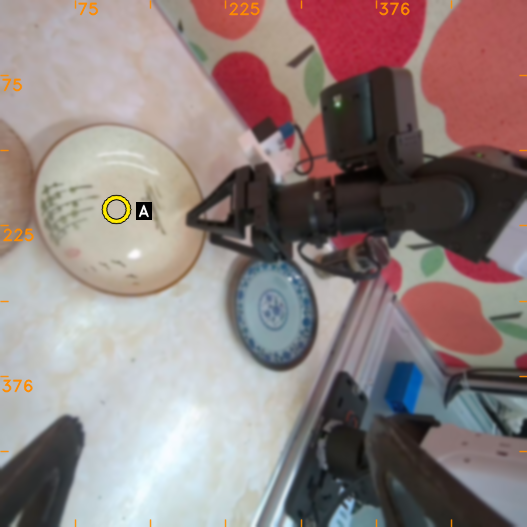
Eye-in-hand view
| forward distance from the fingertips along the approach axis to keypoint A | 10.5 in. |
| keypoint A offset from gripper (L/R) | 4.6 in left. |
